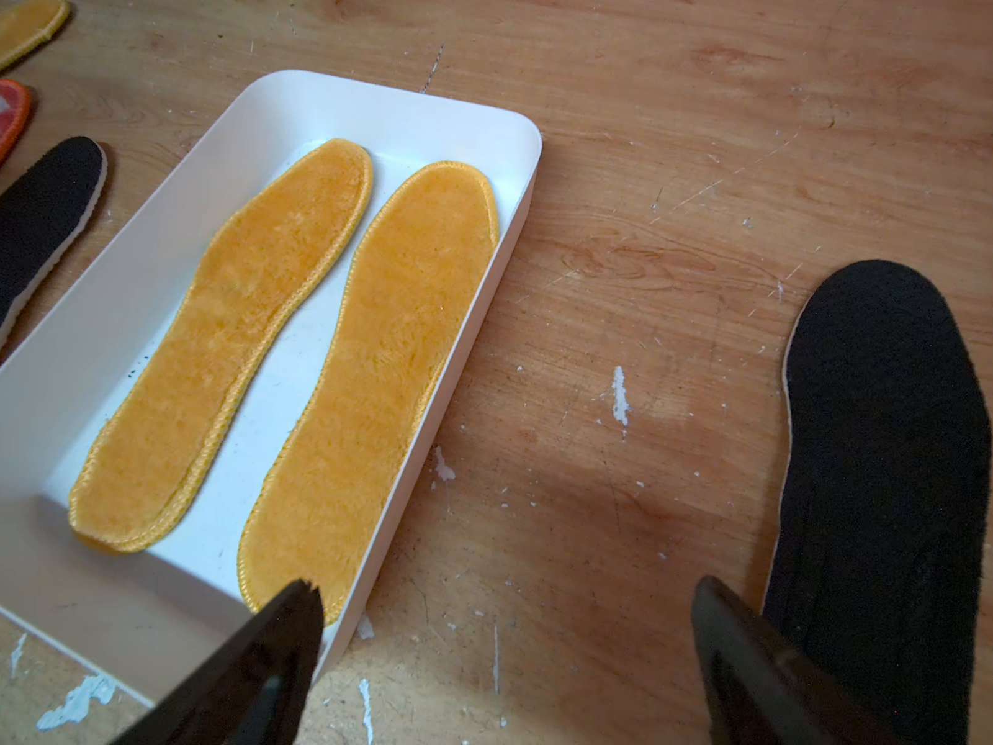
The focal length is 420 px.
In this photo, the way the black insole at 877,565 must go, left or right, to reach the box at 140,614 is left.
direction to move the yellow insole at 277,246 to reach the black insole at 877,565, left or right: right
With the black insole at 877,565 as reference, camera depth of the yellow insole at 277,246: farther.
Sliding the yellow insole at 277,246 over to the black insole at 877,565 would move it in the image in this vertical direction: down.
the on-screen vertical direction for getting the yellow insole at 277,246 to the box at 140,614 is down
